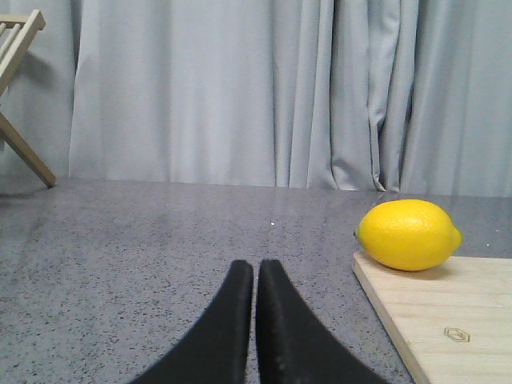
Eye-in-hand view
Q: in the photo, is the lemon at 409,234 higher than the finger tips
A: Yes
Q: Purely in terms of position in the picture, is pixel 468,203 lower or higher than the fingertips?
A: Higher
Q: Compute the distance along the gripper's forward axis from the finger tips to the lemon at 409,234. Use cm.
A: Around 21.0 centimetres
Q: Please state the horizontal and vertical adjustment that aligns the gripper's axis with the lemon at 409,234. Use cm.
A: Right by 13.8 centimetres, down by 9.9 centimetres
